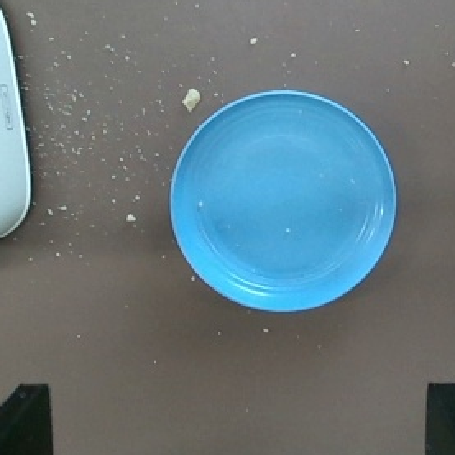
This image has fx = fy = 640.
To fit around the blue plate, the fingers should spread eight inches.
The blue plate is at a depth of twenty-three inches.
